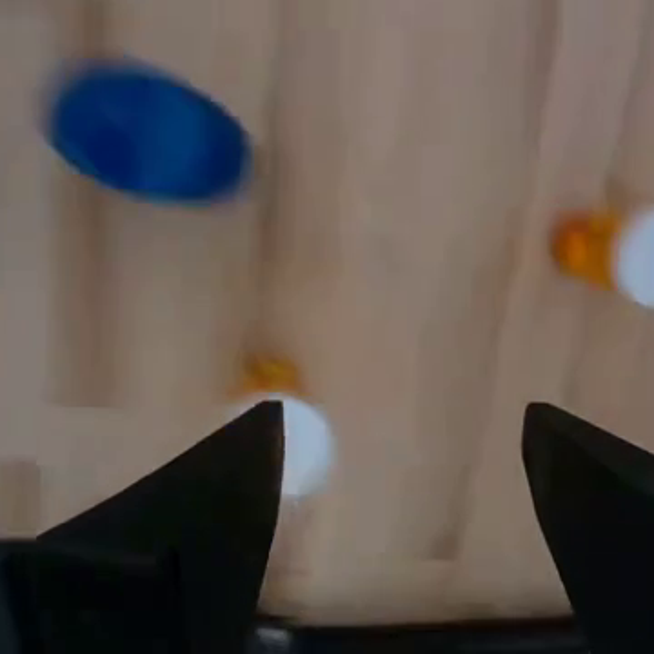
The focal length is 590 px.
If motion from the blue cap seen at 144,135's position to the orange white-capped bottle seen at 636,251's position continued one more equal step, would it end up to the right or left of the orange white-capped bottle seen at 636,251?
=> right
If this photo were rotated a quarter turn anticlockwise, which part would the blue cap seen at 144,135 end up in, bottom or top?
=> bottom
